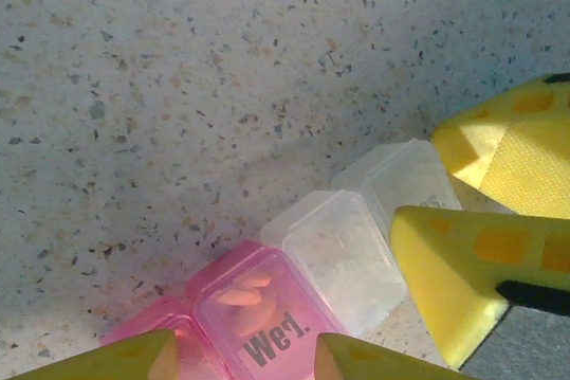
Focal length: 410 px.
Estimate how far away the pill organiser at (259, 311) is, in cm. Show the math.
Actual size ≈ 3.1 cm
Edge pixels: (228, 368), (320, 298)
Apparent size = √((320 − 228)² + (368 − 298)²) = 116 px
Distance from the camera = focal length × actual size / apparent size = 410 × 3.1 / 116 = 11.0 cm
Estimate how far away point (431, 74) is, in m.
0.149
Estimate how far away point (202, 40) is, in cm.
12.1
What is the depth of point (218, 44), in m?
0.123
